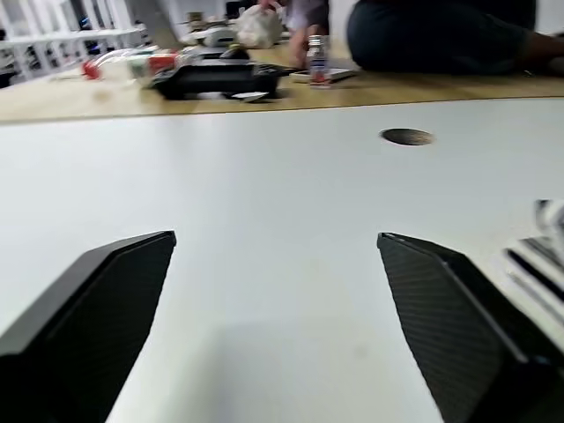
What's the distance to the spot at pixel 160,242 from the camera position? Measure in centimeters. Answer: 8.8 cm.
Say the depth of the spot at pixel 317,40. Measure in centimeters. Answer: 45.1 cm.
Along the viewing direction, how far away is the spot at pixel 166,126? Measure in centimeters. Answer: 31.9 cm.
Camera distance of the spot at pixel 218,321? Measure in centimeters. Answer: 11.3 cm.
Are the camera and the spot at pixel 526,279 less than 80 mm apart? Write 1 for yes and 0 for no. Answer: 0
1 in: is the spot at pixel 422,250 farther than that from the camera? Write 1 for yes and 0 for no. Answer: 1
